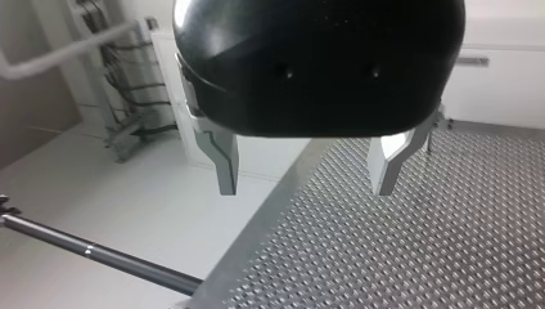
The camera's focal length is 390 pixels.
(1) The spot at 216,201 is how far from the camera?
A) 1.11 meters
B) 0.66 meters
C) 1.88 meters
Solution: C)
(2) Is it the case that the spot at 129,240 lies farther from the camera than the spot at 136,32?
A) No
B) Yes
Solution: A)
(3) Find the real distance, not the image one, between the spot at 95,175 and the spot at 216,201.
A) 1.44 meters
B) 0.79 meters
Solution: B)
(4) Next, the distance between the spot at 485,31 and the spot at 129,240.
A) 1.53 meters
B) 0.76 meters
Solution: A)
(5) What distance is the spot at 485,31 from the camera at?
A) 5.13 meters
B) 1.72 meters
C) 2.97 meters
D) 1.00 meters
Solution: D)
